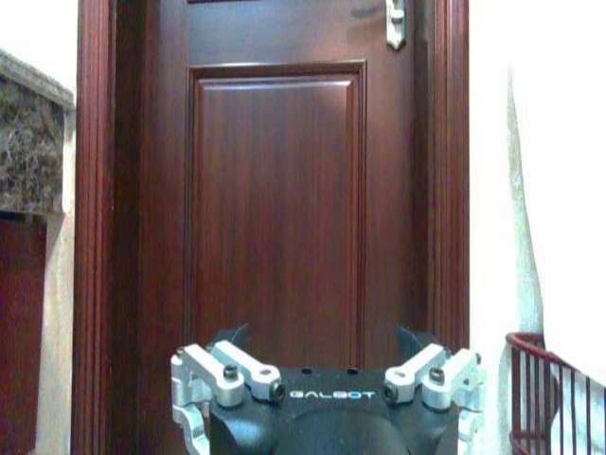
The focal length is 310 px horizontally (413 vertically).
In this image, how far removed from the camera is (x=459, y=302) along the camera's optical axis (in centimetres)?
58.4

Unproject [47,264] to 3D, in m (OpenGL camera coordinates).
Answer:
(-0.564, -0.054, -0.667)

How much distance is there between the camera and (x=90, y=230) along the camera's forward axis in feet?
2.108

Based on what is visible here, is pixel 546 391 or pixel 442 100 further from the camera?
pixel 442 100

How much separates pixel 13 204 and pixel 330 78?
2.156 feet

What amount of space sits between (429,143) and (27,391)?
915 mm

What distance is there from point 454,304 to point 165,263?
657mm

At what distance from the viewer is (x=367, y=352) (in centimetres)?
71.9

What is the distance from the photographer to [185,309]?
0.757 metres

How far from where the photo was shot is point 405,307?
2.325 ft

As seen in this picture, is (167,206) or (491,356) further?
(167,206)

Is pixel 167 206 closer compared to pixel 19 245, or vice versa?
pixel 19 245

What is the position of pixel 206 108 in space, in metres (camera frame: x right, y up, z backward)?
(-0.245, 0.227, -0.756)

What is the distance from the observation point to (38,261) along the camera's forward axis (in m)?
0.644

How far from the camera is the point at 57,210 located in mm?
649

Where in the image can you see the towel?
[558, 238]

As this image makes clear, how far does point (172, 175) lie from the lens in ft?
2.488

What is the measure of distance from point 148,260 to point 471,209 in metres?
0.738
